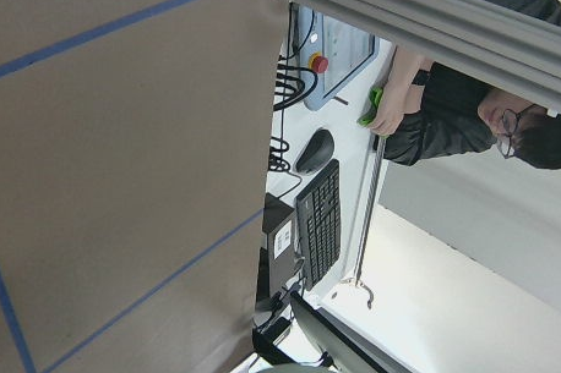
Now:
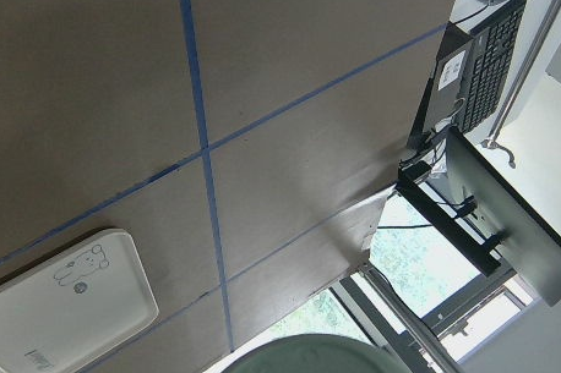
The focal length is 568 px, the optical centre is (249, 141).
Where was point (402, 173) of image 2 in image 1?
[260, 338]
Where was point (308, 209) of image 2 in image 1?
out of view
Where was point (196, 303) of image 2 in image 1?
out of view
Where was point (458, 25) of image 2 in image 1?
[281, 198]
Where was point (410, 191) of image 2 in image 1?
[270, 355]
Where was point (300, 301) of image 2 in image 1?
out of view
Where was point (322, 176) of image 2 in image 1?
[173, 368]
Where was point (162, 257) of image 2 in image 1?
out of view
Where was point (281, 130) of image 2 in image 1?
[117, 338]
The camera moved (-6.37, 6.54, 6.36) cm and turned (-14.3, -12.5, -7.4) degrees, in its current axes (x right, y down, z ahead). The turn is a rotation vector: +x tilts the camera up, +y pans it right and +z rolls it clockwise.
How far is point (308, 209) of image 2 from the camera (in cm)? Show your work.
Match in image 1: out of view, so can't triangulate
Depth ≈ 98.0 cm
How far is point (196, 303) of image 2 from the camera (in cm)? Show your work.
Match in image 1: out of view, so can't triangulate
Depth ≈ 98.7 cm
